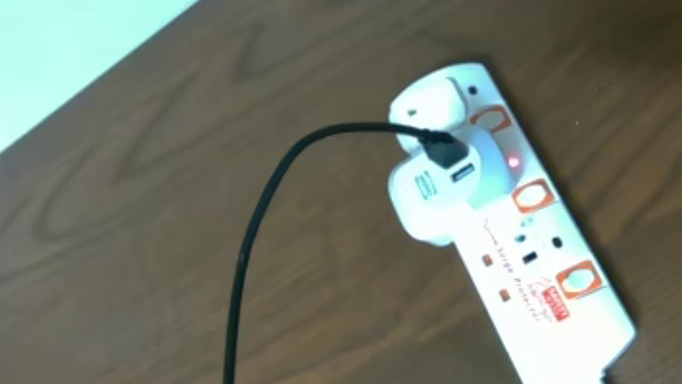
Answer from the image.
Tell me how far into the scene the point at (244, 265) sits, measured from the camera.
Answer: 46.2 centimeters.
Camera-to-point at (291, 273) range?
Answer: 44.8 centimeters.
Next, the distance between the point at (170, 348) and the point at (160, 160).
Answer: 15.5 centimeters.
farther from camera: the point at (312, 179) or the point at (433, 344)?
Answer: The point at (312, 179).
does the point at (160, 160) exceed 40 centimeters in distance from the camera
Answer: Yep.
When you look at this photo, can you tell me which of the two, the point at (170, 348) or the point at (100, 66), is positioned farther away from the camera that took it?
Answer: The point at (100, 66).
